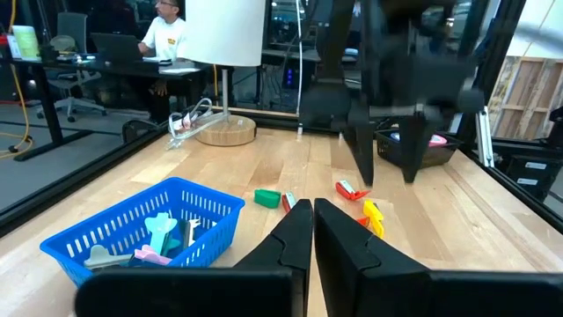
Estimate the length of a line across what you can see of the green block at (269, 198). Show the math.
Real size ~ 4.0 cm
Endpoints: (254, 196), (280, 201)
Size in the image = sqrt((280 - 254)**2 + (201 - 196)**2) = 26 px
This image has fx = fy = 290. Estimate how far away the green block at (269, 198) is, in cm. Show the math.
Depth = focal length * real size / size in the image = 290 * 4.0 / 26 = 44.6 cm
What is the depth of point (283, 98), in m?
3.54
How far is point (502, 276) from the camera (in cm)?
3.5
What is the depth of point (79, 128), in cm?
297.0
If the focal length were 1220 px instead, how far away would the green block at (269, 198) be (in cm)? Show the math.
Depth = focal length * real size / size in the image = 1220 * 4.0 / 26 = 187.7 cm
